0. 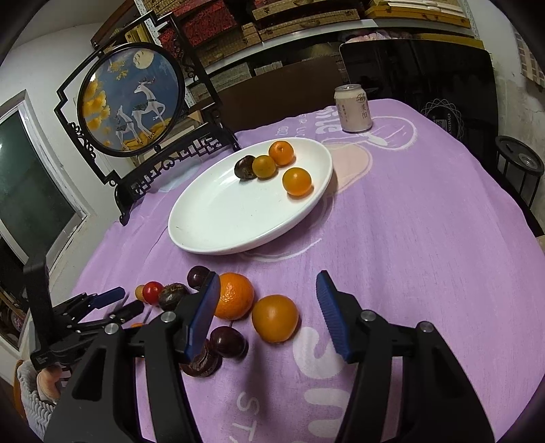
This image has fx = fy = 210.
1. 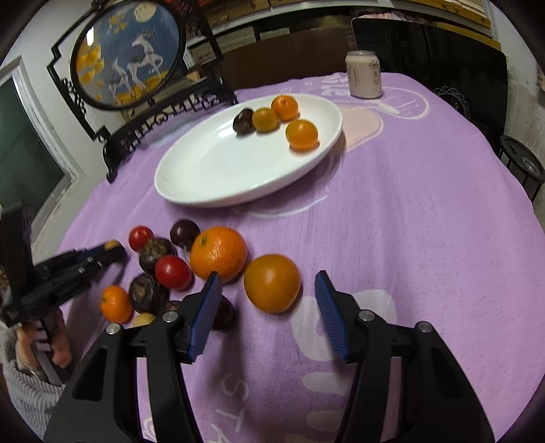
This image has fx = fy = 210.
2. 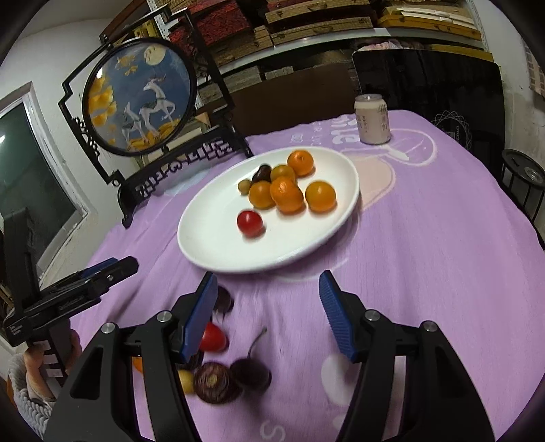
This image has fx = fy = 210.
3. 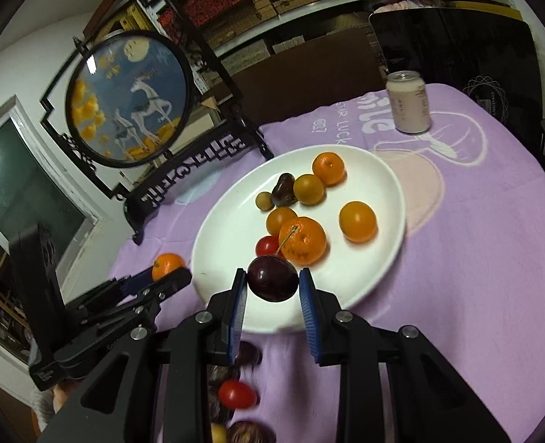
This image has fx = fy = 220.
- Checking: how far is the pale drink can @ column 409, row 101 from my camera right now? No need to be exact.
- About 24 cm
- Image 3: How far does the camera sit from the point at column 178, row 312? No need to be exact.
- About 26 cm
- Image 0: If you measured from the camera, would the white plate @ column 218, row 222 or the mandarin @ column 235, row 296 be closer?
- The mandarin
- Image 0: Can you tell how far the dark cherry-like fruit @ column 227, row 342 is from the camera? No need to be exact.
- About 14 cm
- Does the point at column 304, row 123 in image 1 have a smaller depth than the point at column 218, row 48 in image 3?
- Yep
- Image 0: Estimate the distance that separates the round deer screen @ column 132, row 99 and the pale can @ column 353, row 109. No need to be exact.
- About 50 cm
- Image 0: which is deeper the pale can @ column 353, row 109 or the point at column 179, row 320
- The pale can @ column 353, row 109
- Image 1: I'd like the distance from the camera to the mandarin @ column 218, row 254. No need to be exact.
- About 14 cm
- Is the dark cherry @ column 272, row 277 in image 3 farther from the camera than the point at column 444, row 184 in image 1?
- Nope
